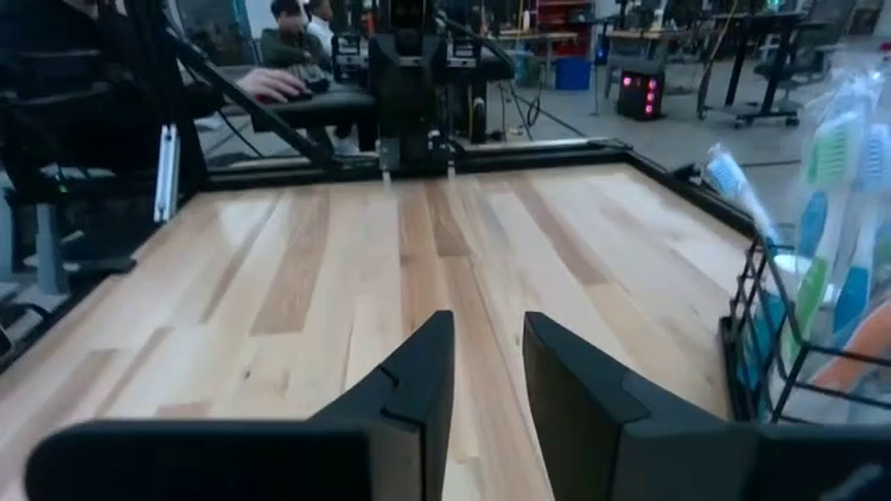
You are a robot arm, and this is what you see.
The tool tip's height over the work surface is 0.179 m.
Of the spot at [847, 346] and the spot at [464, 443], the spot at [847, 346] is higher.
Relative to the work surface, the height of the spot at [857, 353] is 0.108 m.
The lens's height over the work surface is 0.247 m.
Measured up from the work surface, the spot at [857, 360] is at 0.107 m.
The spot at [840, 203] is 0.162 m above the work surface.
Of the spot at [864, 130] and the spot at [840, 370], the spot at [840, 370] is lower.
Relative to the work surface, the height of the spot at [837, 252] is 0.140 m.
